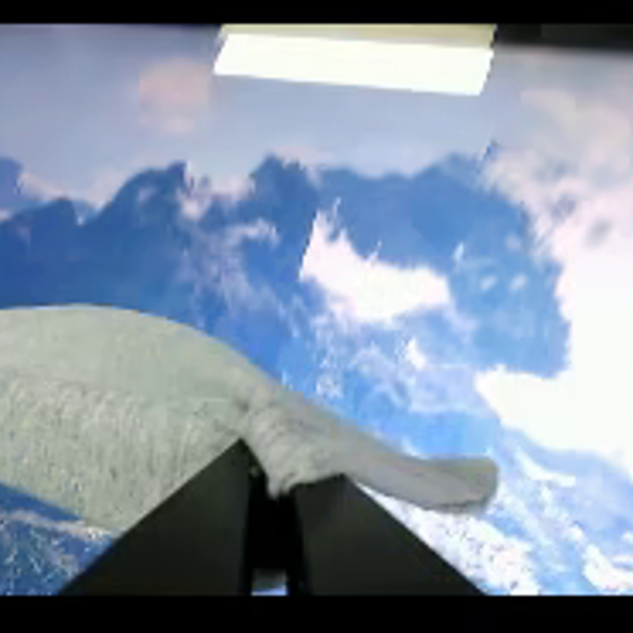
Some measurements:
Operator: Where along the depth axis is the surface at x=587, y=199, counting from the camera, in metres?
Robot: I'd say 0.721 metres.
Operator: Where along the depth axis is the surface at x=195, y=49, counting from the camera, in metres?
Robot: I'd say 0.823 metres.
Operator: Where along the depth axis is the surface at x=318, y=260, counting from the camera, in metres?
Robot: I'd say 0.734 metres.
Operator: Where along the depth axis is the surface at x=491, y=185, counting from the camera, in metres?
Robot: I'd say 0.740 metres.
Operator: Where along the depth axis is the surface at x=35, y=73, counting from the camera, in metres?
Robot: I'd say 0.806 metres.
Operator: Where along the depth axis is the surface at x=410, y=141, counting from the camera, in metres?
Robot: I'd say 0.769 metres.
